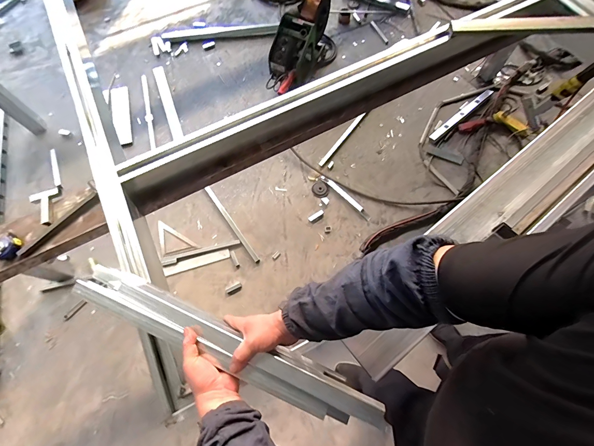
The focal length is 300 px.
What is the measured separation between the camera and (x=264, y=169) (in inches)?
66.57

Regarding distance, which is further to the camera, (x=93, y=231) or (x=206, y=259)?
(x=206, y=259)

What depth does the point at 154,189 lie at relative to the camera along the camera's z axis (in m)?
0.874

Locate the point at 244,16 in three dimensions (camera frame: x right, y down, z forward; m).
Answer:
(-0.371, -1.472, 2.145)

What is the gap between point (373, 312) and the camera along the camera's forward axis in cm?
41.6

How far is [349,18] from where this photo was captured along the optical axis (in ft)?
6.965

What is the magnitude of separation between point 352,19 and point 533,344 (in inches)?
95.60

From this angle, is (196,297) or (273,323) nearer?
(273,323)

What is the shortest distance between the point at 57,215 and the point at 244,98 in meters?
1.271

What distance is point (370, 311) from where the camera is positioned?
0.417 metres

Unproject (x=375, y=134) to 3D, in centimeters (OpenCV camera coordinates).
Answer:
(44.2, -50.1, 170.5)

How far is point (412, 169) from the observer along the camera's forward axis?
1636mm

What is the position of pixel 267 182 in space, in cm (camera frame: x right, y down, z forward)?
(-16.4, -22.1, 165.6)

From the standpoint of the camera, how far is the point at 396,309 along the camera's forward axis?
0.396m

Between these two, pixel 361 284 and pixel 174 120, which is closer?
pixel 361 284

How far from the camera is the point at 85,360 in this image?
54.09 inches

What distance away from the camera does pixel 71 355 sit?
137.6 cm

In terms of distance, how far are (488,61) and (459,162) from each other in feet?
2.610

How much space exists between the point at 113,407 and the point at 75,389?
0.752 ft

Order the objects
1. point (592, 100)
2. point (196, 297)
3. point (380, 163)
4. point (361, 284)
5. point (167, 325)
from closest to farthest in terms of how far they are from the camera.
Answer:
point (361, 284), point (167, 325), point (592, 100), point (196, 297), point (380, 163)

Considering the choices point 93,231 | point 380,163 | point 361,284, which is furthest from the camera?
point 380,163

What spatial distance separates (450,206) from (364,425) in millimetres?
1066

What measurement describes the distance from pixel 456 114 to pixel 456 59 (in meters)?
0.836
